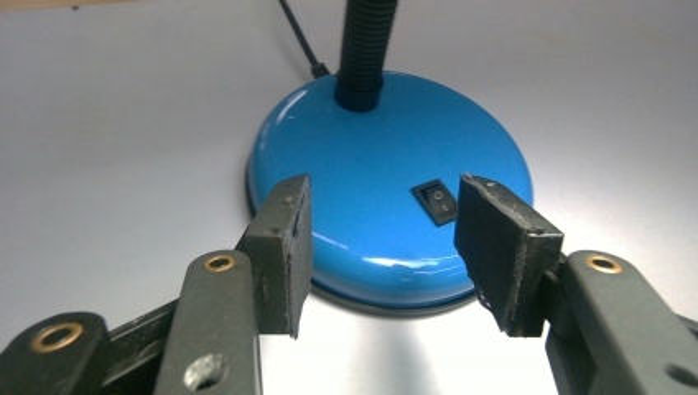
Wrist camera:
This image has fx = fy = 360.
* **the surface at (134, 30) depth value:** 250mm.
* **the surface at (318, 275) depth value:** 142mm.
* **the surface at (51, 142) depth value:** 182mm.
